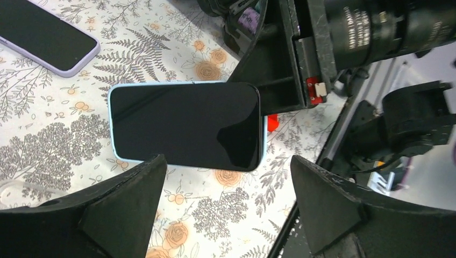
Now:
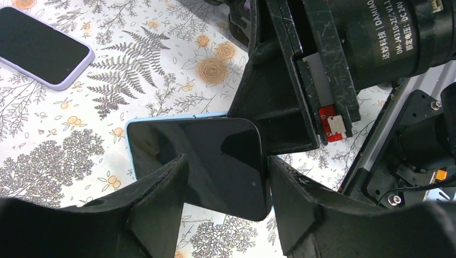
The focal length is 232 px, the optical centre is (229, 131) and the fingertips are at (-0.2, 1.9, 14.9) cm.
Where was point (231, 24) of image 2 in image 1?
[226, 34]
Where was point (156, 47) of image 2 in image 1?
[158, 47]
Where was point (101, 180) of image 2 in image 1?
[110, 161]
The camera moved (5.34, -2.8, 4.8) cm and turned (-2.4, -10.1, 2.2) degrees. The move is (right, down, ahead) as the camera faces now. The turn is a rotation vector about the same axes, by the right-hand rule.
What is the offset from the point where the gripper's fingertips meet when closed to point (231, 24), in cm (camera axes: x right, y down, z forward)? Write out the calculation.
In image 1: (226, 34)
Lens distortion: small
With the camera's turn undone = (226, 34) rotated by (2.4, 10.1, -2.2) degrees = (264, 20)
Shift in x = 264 - 231 = 33 px
Pixels from centre = 264 - 229 = 35 px
Depth = (focal length · move right - pixels from centre · move ahead) / shift = (232 · 5.34 - 35 · 4.8) / 33 = (1238.88 - 168) / 33 = 1070.88 / 33 = 32.5 cm
Right of the camera ≈ 0.3 cm
Down from the camera ≈ -15.1 cm
From the fingertips = (right, down, depth) - fingertips = (0.3, -15.1, 32.5) - (-0.2, 1.9, 14.9) = (0.5, -17.0, 17.6) cm
Is that point where the fingertips would close? no
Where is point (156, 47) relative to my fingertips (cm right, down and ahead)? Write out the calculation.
In image 1: (158, 47)
Lens distortion: small
With the camera's turn undone = (158, 47) rotated by (2.4, 10.1, -2.2) degrees = (197, 41)
Shift in x = 197 - 156 = 41 px
Pixels from centre = 197 - 229 = -32 px
Depth = (focal length · move right - pixels from centre · move ahead) / shift = (232 · 5.34 - (-32) · 4.8) / 41 = (1238.88 - (-153.6)) / 41 = 1392.48 / 41 = 34.0 cm
Right of the camera = (x - centre x) · depth / focal length = (156 - 229) · 34.0 / 232 = -10.7 cm
Down from the camera = (y - centre y) · depth / focal length = (47 - 131) · 34.0 / 232 = -12.3 cm
From the fingertips = (right, down, depth) - fingertips = (-10.7, -12.3, 34.0) - (-0.2, 1.9, 14.9) = (-10.5, -14.2, 19.1) cm
Is that point where the fingertips would close? no
